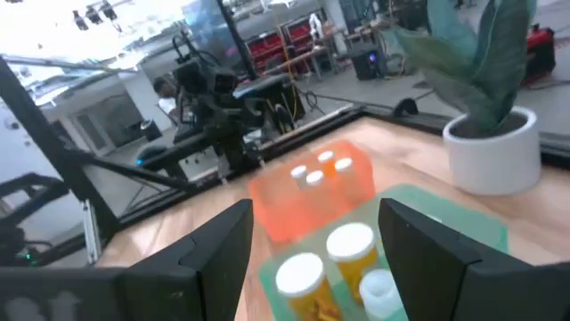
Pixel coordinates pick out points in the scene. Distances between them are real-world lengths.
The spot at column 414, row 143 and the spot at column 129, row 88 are 4.719 metres apart.
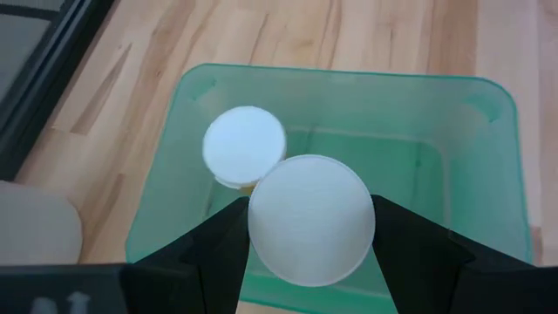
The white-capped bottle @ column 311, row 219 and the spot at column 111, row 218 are 0.194 metres apart.
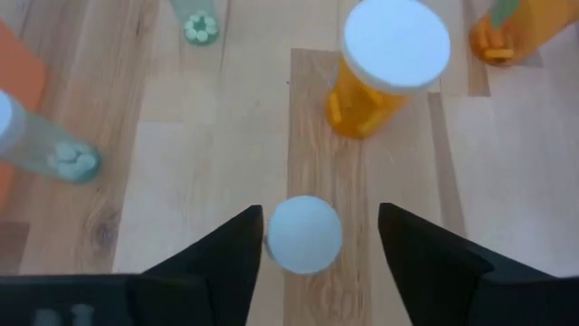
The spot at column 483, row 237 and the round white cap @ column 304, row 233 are 0.129 metres apart.
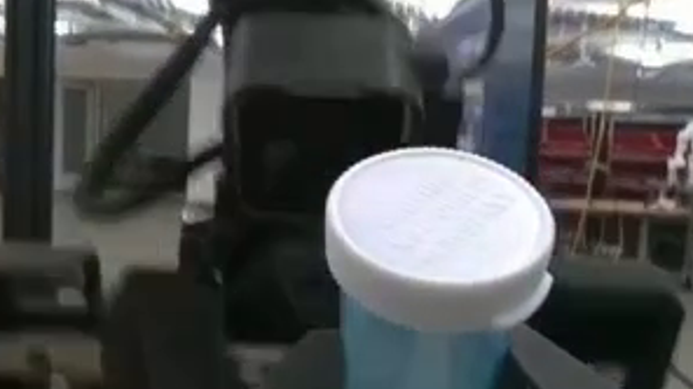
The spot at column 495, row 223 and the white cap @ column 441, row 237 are 0.007 metres apart.
